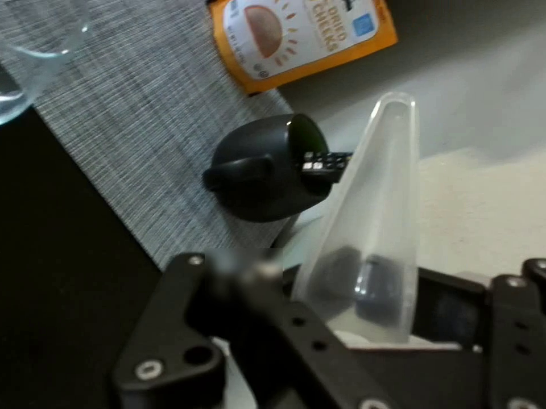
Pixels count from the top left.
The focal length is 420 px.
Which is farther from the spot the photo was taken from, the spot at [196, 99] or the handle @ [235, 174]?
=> the spot at [196, 99]
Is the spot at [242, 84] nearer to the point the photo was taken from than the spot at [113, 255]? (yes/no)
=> no
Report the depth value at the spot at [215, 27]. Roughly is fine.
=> 50 centimeters
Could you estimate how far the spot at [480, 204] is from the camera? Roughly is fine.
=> 43 centimeters
